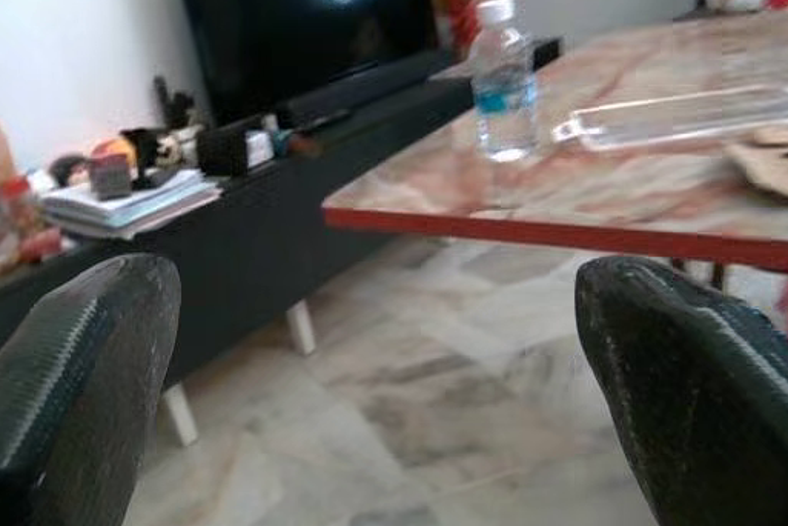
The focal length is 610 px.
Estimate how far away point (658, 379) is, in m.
0.075
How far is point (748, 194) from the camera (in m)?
0.360
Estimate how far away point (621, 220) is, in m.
0.371
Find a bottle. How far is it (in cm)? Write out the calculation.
Location: (501, 56)
Opposite edges: (472, 83), (533, 76)
Apparent size = √((533 − 472)² + (83 − 76)²) = 61 px
Real size ≈ 4.9 cm
Depth = focal length × real size ÷ apparent size = 610 × 4.9 ÷ 61 = 49.0 cm
